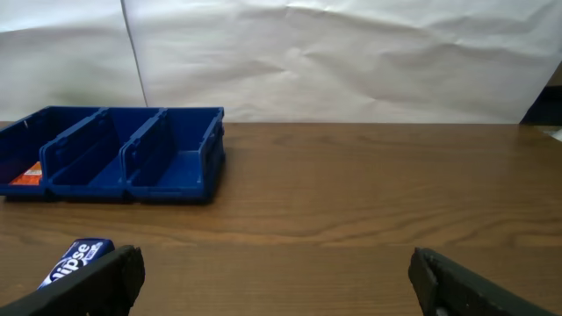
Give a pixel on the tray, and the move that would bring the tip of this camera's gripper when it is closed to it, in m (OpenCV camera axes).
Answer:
(176, 187), offset (-0.137, 0.005, 0.275)

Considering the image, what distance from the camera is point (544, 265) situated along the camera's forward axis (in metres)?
0.320

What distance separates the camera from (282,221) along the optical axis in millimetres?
373

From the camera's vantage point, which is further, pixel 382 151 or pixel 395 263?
pixel 382 151

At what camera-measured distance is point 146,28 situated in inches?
22.43

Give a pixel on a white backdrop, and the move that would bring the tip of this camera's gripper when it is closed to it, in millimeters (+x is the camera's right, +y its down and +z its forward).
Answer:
(352, 61), offset (154, -244, 522)

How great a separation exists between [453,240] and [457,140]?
323mm

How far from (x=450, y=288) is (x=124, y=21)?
658 millimetres

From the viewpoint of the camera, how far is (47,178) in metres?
0.379

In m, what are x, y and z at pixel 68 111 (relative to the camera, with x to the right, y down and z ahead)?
(-0.362, -0.086, 0.485)

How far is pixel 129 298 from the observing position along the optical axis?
3.50 inches

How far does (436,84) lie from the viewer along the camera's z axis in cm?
65.2

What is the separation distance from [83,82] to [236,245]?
523 mm

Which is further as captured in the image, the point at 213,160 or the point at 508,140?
the point at 508,140

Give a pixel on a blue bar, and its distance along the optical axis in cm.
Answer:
(75, 261), 25.5 cm

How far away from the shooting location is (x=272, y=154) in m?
0.533

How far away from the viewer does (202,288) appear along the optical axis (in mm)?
285

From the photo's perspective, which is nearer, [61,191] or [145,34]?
[61,191]

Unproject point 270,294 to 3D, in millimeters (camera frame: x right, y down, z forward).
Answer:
(-10, 131, 280)

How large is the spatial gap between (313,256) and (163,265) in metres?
0.163
